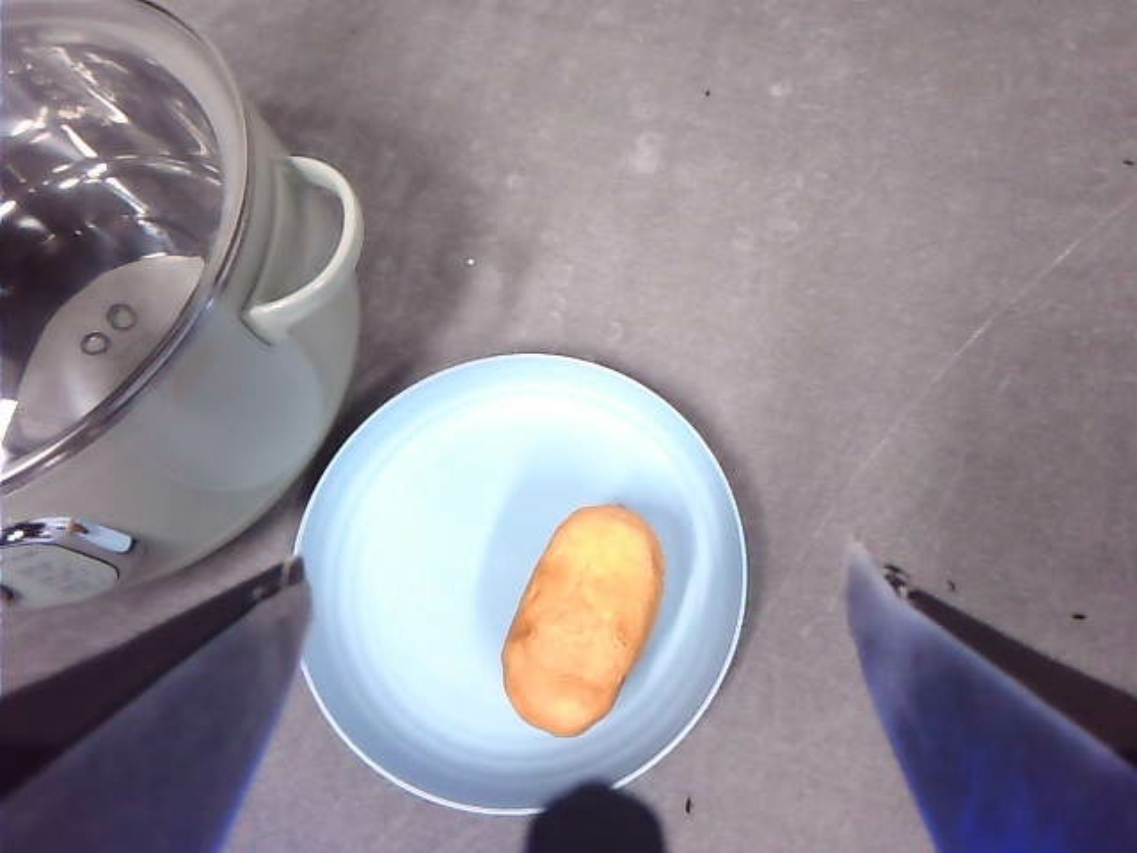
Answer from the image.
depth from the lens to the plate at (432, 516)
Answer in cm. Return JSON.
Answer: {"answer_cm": 38.2}
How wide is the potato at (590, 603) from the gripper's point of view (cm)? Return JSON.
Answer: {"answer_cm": 5.2}
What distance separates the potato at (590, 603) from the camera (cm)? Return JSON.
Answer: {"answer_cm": 31.0}
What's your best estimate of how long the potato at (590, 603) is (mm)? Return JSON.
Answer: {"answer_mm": 90}
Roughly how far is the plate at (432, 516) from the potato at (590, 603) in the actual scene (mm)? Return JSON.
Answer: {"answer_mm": 107}
